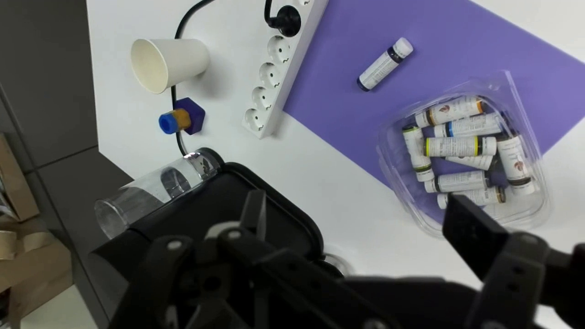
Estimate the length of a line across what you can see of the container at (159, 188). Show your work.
Actual size ~ 24.2 cm
Edge pixels: (98, 223), (213, 154)
Size in pixels = sqrt((213 - 98)**2 + (223 - 154)**2) = 134 px
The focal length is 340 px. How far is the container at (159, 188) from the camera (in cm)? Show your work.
Depth = focal length * actual size / size in pixels = 340 * 24.2 / 134 = 61.4 cm
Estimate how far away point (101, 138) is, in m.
0.94
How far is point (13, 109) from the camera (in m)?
1.22
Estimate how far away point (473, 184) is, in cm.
42.7
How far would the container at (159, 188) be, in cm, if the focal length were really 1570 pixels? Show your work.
Depth = focal length * actual size / size in pixels = 1570 * 24.2 / 134 = 283.5 cm
